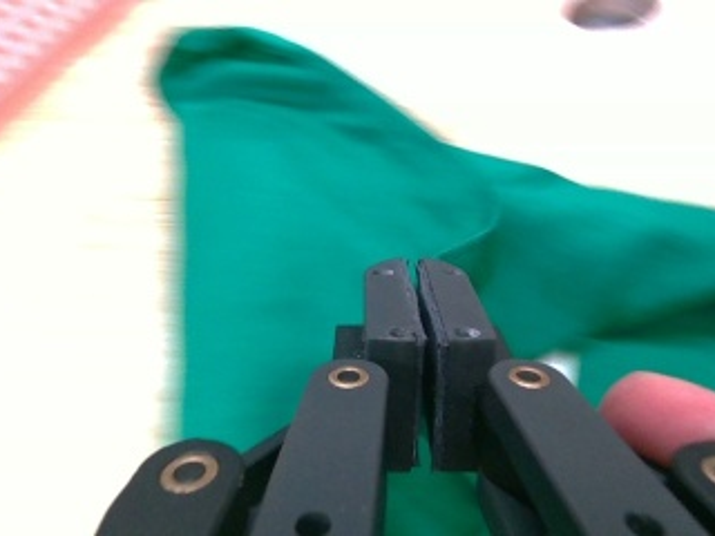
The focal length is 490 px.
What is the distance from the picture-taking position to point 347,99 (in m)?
0.248

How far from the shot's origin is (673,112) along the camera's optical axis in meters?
0.205

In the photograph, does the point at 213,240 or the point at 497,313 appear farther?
the point at 213,240

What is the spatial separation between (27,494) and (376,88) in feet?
0.758

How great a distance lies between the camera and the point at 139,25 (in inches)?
14.42

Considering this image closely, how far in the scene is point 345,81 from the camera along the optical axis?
252 mm

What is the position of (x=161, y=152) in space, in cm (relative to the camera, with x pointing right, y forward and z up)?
(-10.5, 26.4, 6.2)

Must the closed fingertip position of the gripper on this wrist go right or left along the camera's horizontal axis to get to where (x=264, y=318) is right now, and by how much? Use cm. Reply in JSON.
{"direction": "left", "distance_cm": 4.7}

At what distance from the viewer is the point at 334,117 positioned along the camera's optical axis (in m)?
0.248

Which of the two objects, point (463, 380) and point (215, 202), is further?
point (215, 202)

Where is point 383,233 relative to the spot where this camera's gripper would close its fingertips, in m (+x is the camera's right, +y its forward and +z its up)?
(-0.001, 0.091, 0.021)

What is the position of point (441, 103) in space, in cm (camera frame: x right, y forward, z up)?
(4.2, 24.1, 8.2)

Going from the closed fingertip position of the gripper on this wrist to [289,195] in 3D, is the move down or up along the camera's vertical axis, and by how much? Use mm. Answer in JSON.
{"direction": "up", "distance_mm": 39}

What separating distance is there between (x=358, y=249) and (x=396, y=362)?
0.411ft

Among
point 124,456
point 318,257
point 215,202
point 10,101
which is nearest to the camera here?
point 124,456

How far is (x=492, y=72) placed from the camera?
24.7 centimetres

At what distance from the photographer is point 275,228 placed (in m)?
0.210

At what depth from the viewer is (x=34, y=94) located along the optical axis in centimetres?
33.2

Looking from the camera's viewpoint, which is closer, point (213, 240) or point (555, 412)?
point (555, 412)

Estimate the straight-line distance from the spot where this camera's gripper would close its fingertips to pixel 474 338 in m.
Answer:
0.037

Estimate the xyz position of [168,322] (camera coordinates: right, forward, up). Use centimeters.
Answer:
(-7.5, 19.5, -2.2)

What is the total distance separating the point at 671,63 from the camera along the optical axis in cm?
22.4

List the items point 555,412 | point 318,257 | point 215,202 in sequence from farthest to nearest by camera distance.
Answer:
point 215,202
point 318,257
point 555,412

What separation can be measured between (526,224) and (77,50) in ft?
1.156

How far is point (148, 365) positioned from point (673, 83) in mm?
256

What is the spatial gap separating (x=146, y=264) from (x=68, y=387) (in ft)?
0.192

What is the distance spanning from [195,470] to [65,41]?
1.284 ft
